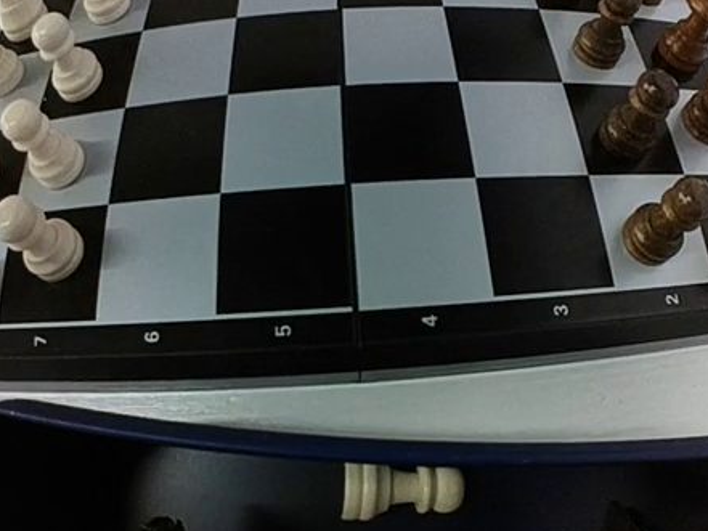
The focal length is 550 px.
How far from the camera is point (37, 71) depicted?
6.14 inches

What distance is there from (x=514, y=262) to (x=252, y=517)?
0.289 feet

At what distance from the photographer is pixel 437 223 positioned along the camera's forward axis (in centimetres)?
13.3

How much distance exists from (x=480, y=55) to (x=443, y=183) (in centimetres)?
4.6

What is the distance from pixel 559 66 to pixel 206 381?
13.1 centimetres

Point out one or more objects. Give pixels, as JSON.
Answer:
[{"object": "dark blue tray", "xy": [569, 449]}]

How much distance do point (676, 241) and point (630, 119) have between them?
0.04m

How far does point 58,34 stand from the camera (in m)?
0.13

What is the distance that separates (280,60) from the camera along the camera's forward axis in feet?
0.50

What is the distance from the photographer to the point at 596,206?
13.4 cm

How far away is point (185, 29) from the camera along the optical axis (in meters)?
0.16

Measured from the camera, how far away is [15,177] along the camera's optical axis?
5.56 inches

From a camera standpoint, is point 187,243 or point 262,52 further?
point 262,52

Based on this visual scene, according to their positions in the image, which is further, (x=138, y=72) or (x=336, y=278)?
(x=138, y=72)

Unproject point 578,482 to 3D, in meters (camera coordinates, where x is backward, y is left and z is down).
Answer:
(-0.122, -0.055, 0.054)

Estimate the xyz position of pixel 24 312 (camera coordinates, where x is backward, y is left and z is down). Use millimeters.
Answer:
(-127, 86, 12)

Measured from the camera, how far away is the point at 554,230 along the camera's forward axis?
13.2cm
